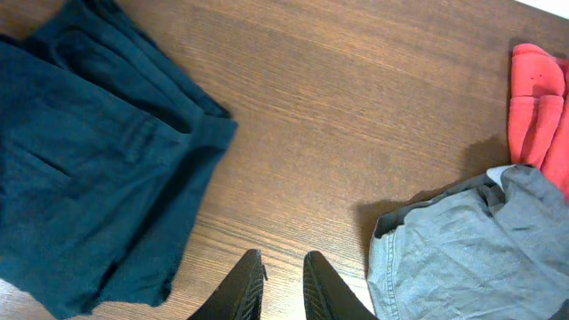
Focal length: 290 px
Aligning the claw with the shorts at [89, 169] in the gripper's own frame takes 8.7 in to the left and 2.9 in down.
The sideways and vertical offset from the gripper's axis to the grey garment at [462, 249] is 8.9 in to the right and 7.1 in down.
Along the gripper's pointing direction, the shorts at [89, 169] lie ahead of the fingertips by 8.6 in.
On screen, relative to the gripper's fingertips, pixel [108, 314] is lower.
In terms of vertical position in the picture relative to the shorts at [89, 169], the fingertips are further down.
